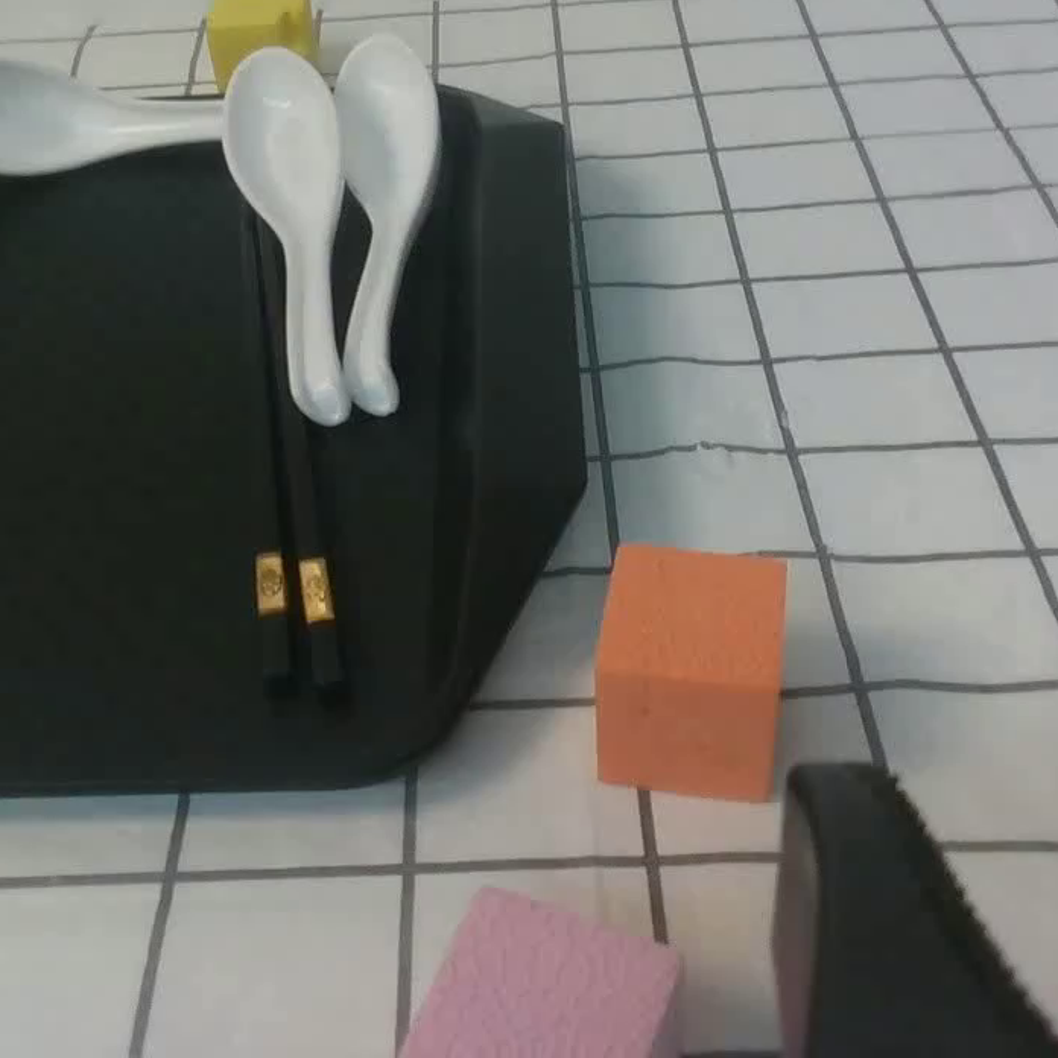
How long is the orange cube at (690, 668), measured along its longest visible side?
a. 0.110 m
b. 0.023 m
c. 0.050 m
c. 0.050 m

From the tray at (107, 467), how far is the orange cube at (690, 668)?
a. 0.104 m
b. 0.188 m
b. 0.188 m

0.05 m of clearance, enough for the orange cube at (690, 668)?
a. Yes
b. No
a. Yes

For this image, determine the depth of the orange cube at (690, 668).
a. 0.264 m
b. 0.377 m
a. 0.264 m

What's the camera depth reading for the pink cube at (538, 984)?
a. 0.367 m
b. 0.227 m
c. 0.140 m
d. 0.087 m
b. 0.227 m

